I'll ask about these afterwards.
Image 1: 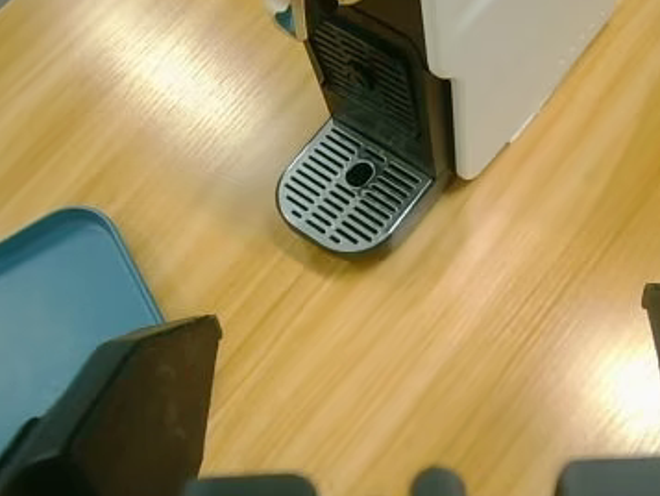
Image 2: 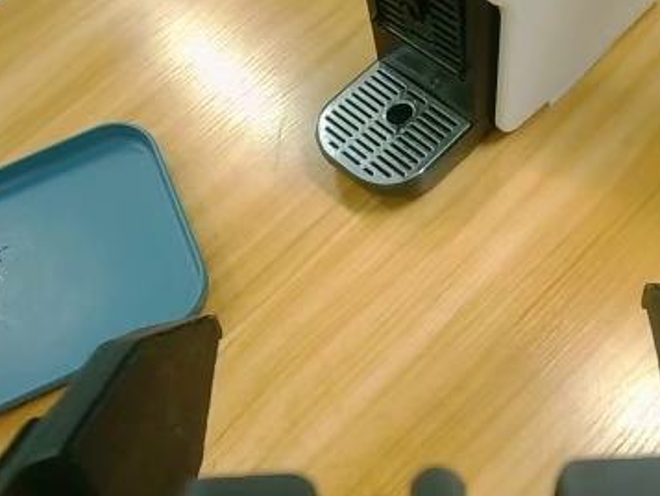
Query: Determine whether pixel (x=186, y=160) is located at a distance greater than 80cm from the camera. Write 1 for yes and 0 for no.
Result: 0
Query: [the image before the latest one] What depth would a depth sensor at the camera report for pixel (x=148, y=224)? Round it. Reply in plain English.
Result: 41cm, roughly.
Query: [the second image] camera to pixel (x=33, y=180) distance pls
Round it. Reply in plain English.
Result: 44cm or so.
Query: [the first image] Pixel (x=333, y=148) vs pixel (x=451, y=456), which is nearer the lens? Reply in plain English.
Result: Looks like pixel (x=451, y=456).
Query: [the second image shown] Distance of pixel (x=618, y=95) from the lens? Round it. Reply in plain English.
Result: About 37cm from the camera.
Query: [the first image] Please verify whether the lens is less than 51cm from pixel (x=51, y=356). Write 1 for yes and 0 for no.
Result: 1
